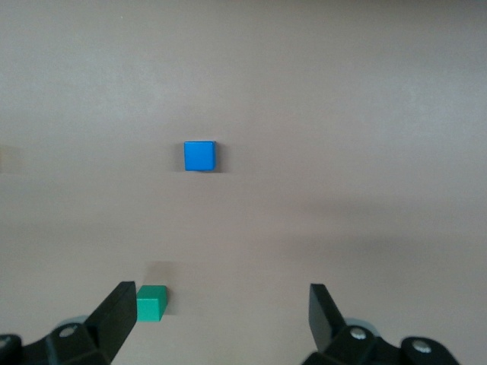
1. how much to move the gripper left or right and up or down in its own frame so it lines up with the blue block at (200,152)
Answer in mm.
left: 63, up: 73
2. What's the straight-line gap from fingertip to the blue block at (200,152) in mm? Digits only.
365
